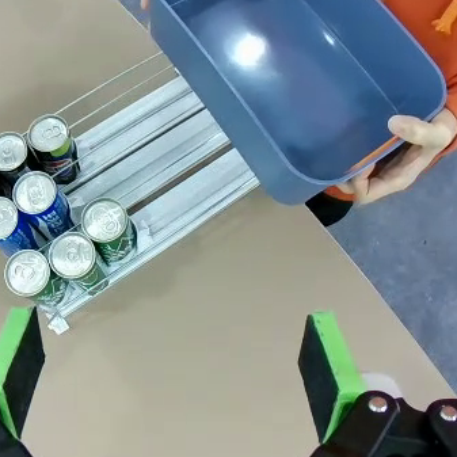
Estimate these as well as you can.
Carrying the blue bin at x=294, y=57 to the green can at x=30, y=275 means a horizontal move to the left in the frame.
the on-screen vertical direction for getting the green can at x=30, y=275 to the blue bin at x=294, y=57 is up
